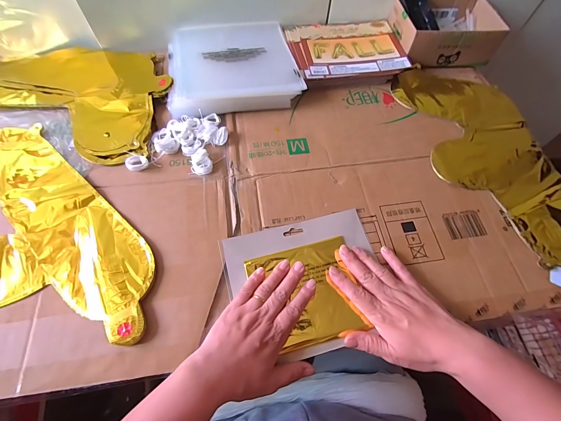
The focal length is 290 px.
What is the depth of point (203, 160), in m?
0.42
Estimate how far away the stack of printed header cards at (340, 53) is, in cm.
55.7
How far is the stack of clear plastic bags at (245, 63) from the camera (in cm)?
52.3
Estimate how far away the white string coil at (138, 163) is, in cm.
42.5
